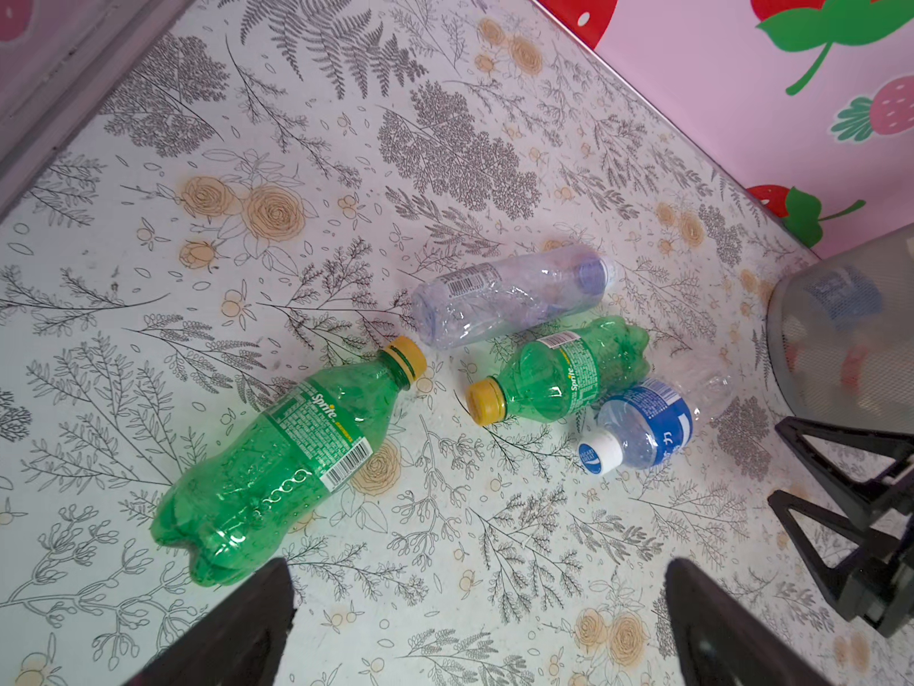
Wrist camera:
Prompt: Shove the larger green bottle located at (282,458) away from the blue-labelled bottle located at (648,424): does it go right or left in this picture?
Response: left

Prompt: Viewed in portrait after a clockwise quarter-turn, does the larger green bottle located at (282,458) lie toward the bottom or top?
Response: top

Prompt: Which direction, left or right, would the smaller green bottle located at (568,370) travel in this view if relocated to the gripper's other side?
Response: left

